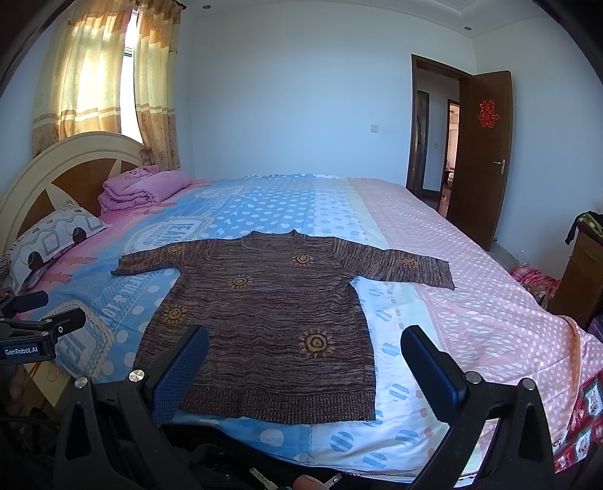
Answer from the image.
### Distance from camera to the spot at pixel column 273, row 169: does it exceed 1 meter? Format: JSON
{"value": true}

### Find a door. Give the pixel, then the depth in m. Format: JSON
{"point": [479, 151], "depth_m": 1.68}

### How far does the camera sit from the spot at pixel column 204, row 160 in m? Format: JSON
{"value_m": 2.29}

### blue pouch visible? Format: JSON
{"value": false}

